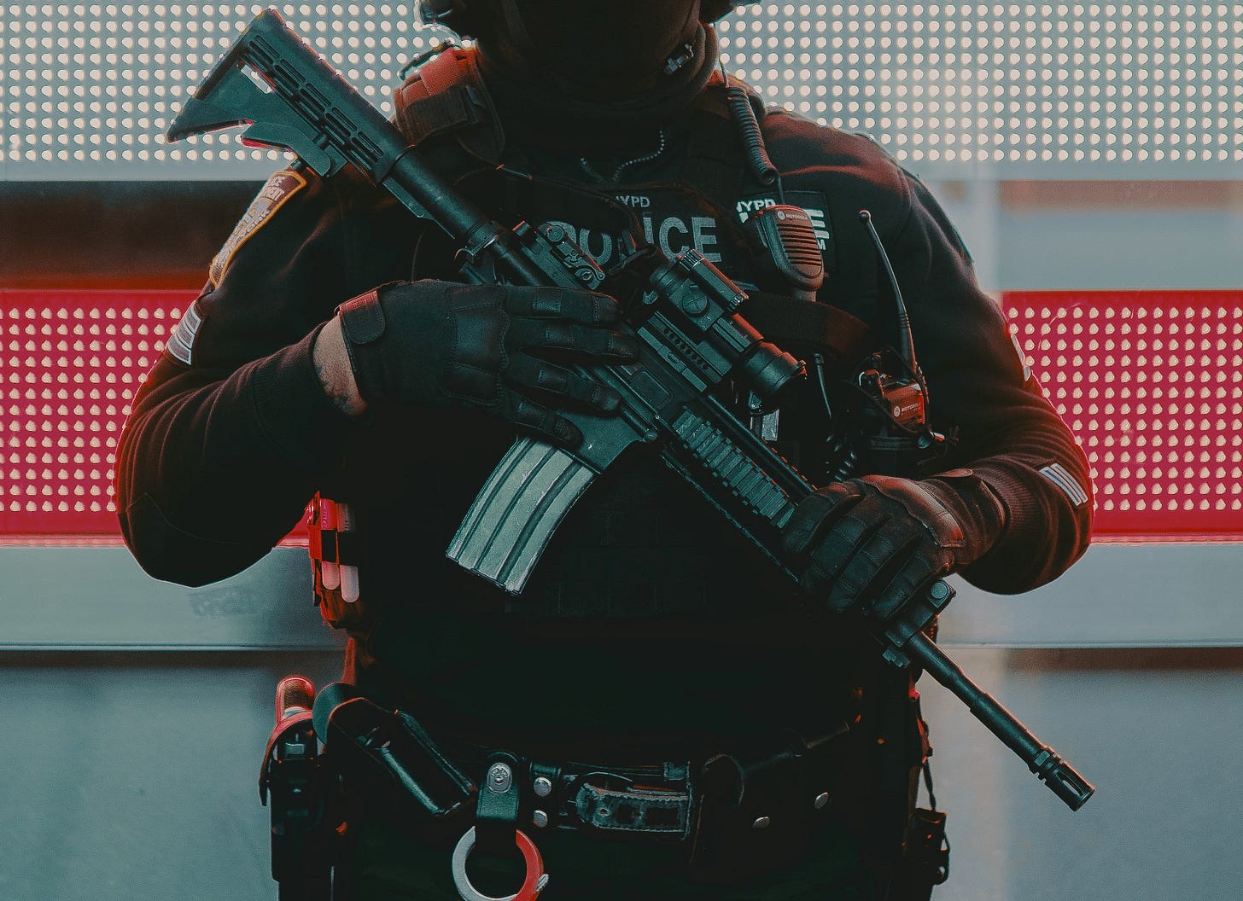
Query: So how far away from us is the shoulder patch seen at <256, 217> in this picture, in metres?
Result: 1.072 metres
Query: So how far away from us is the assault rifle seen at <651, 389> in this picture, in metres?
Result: 1.012 metres
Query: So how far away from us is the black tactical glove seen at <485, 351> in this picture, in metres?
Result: 0.968 metres
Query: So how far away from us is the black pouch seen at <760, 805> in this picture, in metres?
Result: 1.049 metres
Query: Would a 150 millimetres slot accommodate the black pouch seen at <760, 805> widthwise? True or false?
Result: True
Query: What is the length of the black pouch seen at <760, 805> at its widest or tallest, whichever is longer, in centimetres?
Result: 15.3 centimetres
